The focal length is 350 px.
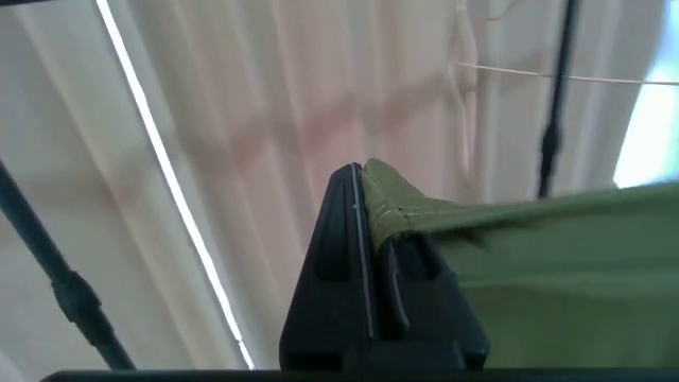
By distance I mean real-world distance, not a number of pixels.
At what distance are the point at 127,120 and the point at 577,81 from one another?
1.119 m

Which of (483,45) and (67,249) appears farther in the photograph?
(483,45)

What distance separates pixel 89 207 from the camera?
635mm

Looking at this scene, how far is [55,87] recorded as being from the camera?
55.2cm

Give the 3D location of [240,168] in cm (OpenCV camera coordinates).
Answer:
(-19.5, -4.9, 71.2)

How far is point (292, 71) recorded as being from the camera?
0.671 metres

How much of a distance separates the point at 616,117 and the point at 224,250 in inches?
48.61

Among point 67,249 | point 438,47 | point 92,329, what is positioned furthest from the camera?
point 438,47

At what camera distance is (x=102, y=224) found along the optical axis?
0.657 m

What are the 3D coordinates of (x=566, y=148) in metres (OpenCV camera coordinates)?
(0.715, -0.137, 1.054)

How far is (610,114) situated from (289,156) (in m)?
1.027

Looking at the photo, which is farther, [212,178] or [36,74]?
[212,178]

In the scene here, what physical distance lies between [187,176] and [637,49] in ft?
4.120

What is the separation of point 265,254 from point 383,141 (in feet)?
1.267

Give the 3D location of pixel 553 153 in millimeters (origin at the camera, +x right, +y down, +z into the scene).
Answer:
(371, -66, 579)

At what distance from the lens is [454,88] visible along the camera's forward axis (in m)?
0.819

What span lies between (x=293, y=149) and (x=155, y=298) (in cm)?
45.4

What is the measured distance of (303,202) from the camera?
797mm

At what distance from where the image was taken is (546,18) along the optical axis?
0.829 m

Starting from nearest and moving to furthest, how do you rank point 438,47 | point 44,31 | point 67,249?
point 44,31, point 67,249, point 438,47

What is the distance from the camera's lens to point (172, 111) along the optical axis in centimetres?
61.6

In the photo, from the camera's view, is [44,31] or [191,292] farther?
[191,292]

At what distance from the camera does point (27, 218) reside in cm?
33.7
